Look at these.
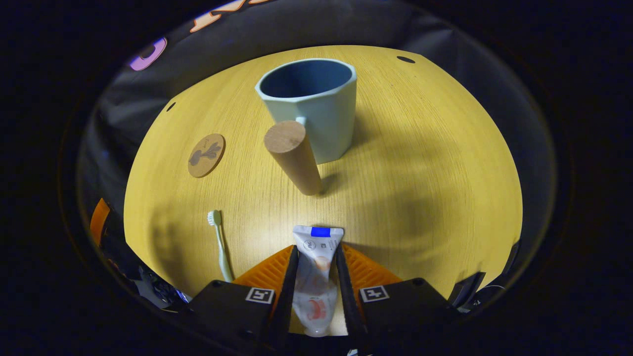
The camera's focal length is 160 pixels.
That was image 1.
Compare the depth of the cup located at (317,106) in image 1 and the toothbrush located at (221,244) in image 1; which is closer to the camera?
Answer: cup
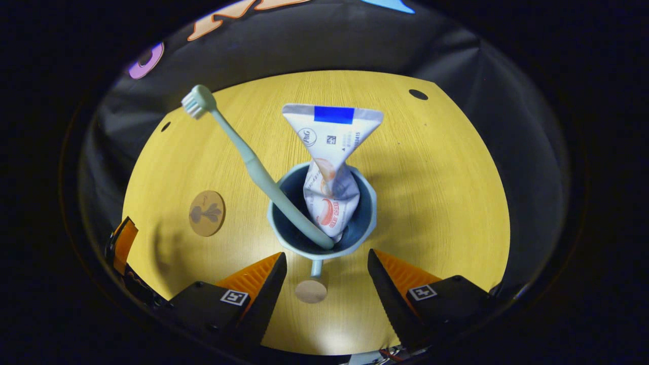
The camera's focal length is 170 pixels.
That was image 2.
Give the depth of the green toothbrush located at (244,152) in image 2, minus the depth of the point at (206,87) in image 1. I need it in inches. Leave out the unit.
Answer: -8.5
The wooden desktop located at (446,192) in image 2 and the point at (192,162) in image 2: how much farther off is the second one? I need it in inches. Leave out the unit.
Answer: 1.6
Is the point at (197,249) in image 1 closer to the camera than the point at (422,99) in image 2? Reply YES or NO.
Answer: YES
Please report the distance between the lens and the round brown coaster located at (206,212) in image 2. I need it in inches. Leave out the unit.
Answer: 8.3
